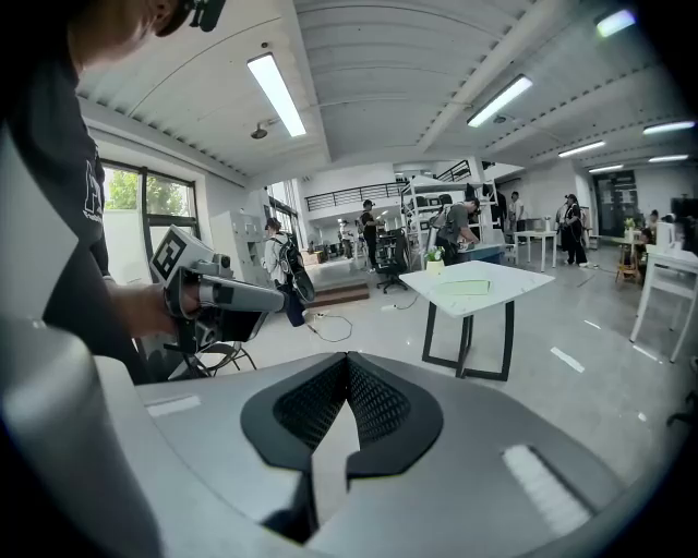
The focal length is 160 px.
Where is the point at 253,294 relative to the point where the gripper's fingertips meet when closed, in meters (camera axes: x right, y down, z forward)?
(-0.108, -0.026, 0.072)

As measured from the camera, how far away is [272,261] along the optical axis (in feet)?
6.463

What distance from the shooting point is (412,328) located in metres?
1.724

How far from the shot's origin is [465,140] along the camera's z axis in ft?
8.438

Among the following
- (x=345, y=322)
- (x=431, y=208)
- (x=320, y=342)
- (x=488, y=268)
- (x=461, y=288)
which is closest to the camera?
(x=461, y=288)

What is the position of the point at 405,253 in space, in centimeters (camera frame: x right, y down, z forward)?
(106.4, -36.6, 308.8)

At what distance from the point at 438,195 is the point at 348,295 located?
2.642m

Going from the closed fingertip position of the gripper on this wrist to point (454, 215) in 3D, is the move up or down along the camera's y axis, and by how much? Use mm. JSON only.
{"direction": "up", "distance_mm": 866}

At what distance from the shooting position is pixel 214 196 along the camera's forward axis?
2156mm

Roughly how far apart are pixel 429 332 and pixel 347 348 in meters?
0.864

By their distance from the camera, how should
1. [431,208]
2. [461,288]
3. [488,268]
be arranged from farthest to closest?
[431,208] → [488,268] → [461,288]

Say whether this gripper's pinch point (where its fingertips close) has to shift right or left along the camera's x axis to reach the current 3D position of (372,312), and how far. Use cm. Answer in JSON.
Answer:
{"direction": "right", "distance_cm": 33.1}

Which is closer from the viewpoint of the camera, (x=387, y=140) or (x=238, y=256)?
(x=238, y=256)

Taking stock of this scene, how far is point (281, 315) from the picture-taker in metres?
2.747

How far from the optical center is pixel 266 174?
3.028 m

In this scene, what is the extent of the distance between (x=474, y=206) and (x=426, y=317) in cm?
181.8

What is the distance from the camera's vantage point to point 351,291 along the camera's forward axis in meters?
3.148

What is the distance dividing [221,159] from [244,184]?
0.866 metres

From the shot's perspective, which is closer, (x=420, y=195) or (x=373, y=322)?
(x=373, y=322)

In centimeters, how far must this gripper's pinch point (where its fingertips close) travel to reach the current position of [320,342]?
188.9

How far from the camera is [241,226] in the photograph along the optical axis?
2291mm

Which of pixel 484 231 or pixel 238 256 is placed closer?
pixel 238 256

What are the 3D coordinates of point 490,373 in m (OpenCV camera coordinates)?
(0.976, 0.706, 0.835)

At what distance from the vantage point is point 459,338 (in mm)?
1360

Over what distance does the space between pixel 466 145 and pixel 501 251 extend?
277.1 centimetres

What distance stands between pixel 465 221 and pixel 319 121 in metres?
2.422

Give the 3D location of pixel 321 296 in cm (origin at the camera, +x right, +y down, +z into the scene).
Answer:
(-55.8, 47.7, 312.9)
